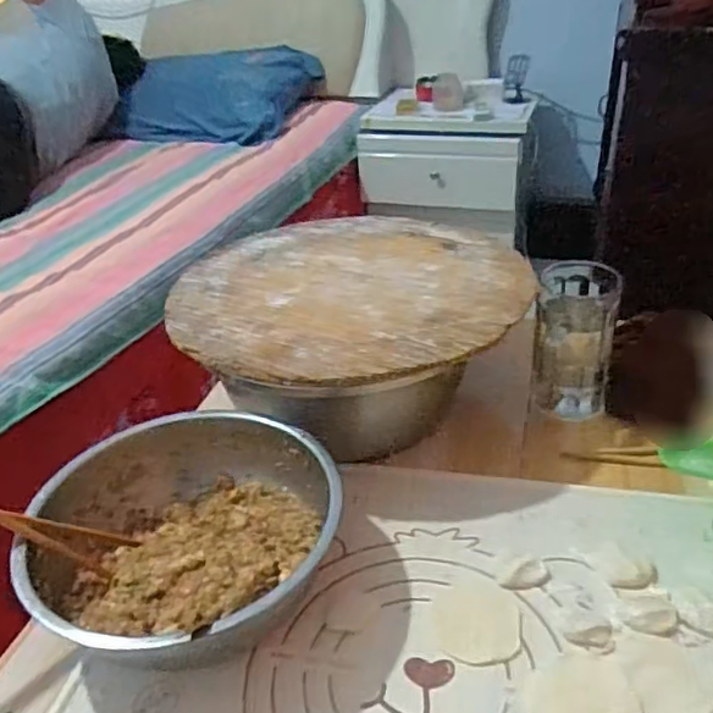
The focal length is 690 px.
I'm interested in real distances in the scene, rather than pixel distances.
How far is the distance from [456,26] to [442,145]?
479 mm

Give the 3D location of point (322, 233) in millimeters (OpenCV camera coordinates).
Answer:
(-40, -145, 813)

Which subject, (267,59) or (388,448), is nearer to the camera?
(388,448)

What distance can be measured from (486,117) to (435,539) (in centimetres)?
147.4

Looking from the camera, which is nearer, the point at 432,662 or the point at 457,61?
the point at 432,662

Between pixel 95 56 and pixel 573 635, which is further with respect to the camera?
pixel 95 56

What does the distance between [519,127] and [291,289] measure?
1.265m

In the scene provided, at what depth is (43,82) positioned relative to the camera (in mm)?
1660

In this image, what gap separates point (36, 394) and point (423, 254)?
563 mm

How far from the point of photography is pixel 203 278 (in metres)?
0.729

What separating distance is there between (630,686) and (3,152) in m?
1.512

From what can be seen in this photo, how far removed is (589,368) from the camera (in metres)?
0.681

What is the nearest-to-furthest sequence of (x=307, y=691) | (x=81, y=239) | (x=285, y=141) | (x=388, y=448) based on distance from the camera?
1. (x=307, y=691)
2. (x=388, y=448)
3. (x=81, y=239)
4. (x=285, y=141)

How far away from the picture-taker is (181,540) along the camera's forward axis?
0.537 meters

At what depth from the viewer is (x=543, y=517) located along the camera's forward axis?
1.878 feet

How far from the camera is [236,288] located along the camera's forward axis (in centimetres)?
70.3

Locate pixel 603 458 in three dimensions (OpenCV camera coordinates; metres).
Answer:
(0.228, 0.094, 0.634)

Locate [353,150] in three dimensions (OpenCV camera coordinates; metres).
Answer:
(-0.008, -0.564, 1.885)

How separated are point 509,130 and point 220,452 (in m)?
1.408

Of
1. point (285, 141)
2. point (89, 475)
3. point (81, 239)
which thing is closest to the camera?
point (89, 475)

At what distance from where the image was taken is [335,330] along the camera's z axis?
60.9 centimetres

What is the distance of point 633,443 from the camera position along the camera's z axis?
0.651 metres

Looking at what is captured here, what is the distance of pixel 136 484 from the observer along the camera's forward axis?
1.937 ft
